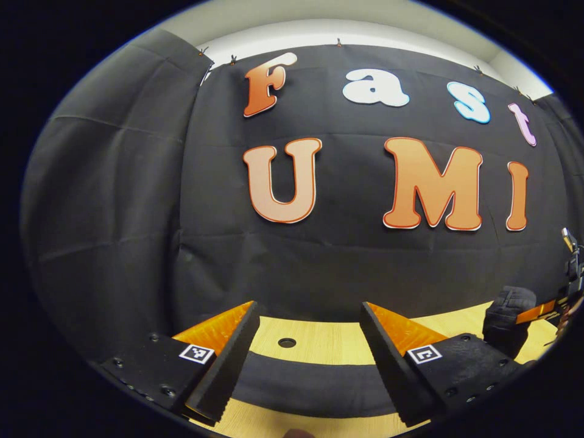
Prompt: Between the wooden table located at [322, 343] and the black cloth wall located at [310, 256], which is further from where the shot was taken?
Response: The black cloth wall.

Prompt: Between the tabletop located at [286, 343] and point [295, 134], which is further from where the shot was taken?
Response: Point [295, 134].

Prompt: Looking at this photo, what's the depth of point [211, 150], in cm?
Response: 64.9 centimeters.

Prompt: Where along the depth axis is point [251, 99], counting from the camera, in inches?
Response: 24.6 inches.

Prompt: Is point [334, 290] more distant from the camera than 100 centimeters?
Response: Nope.

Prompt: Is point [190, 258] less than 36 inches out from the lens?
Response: Yep.

